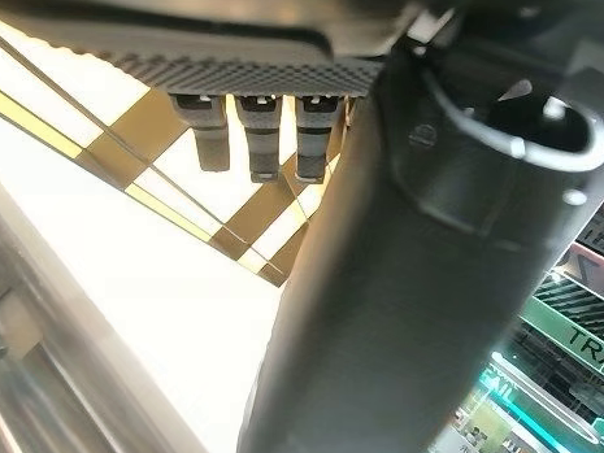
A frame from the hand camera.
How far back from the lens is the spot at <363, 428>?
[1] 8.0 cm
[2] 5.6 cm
[1]
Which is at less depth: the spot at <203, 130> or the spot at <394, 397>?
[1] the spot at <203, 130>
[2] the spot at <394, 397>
[2]
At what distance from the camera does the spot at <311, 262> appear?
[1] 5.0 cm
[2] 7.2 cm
[2]
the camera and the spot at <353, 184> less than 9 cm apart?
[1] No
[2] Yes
[2]
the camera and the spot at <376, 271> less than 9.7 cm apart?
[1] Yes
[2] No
[1]
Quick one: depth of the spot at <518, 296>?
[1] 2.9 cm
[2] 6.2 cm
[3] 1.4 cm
[2]
